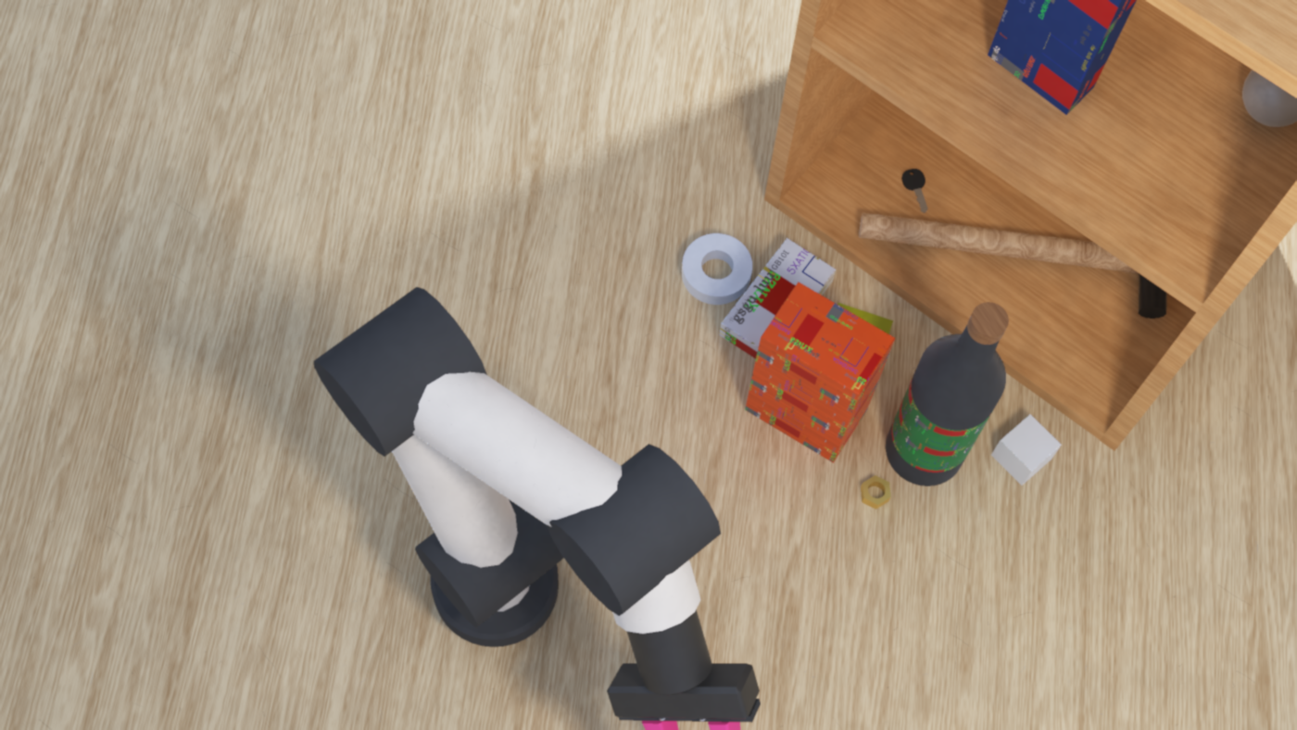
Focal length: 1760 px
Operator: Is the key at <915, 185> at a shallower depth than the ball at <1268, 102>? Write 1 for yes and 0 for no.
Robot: 0
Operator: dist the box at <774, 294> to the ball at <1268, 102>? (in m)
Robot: 0.50 m
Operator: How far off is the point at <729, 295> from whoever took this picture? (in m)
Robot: 1.73 m
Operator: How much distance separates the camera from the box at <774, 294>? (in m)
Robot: 1.72 m
